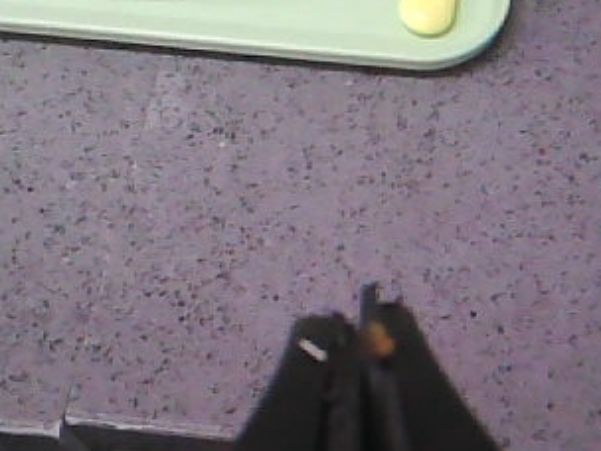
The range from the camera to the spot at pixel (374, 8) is 38.1 cm.
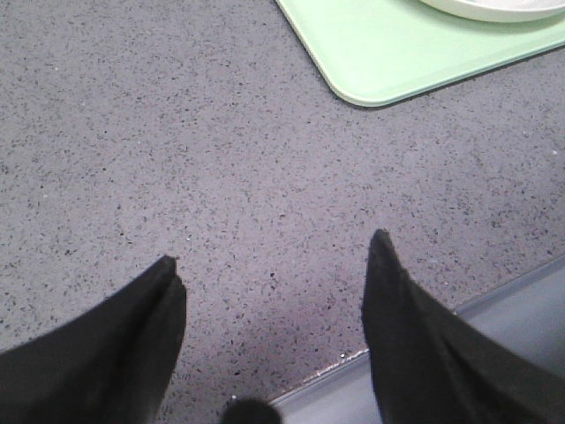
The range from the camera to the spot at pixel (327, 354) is 24.7 cm.
